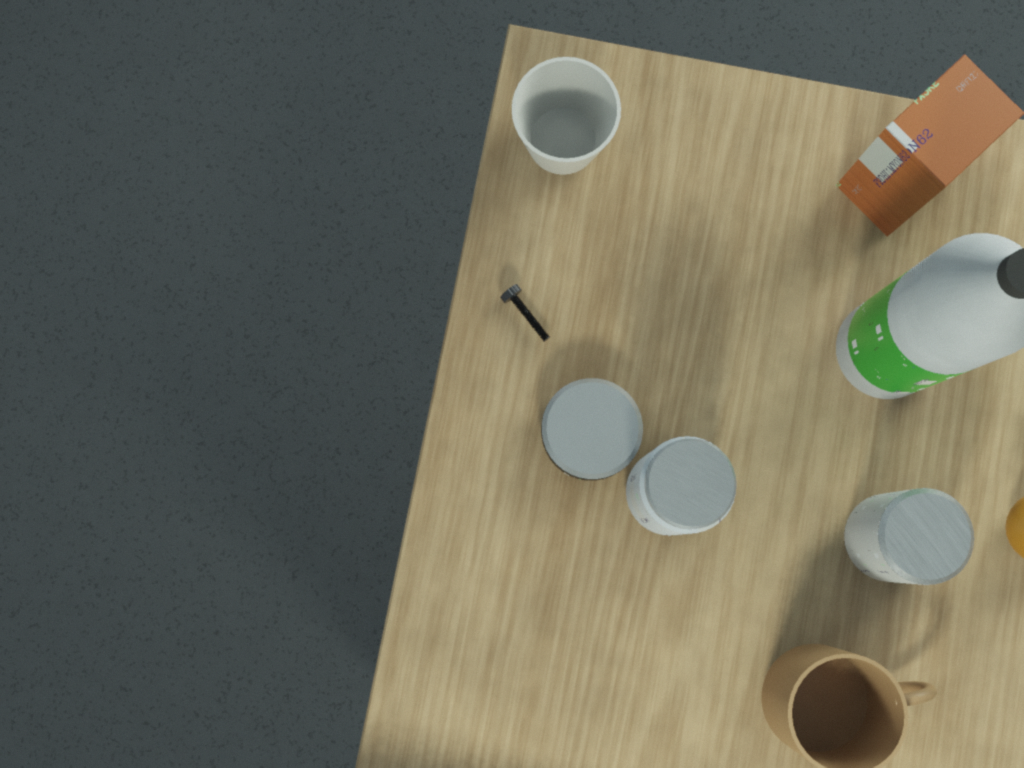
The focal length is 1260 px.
Give me the depth of the can at (910, 537).
1) 1594 millimetres
2) 970 millimetres
Answer: 2
From where this photo was taken, how far away is the cup at (565, 113)?
1) 1125 millimetres
2) 619 millimetres
Answer: 1
Depth of the mug at (839, 706) from the viewer?
1) 1861 millimetres
2) 1057 millimetres
3) 3276 millimetres
Answer: 2
If I drew a straight line from the can at (910, 537) to the mug at (839, 706), how long would it be?
1) 178 millimetres
2) 295 millimetres
Answer: 1
At what distance from the camera does point (868, 711) appear?
1) 1052 millimetres
2) 2112 millimetres
Answer: 1
From where this photo was taken, how far away is point (670, 45)?
1) 1378 millimetres
2) 2057 millimetres
Answer: 2
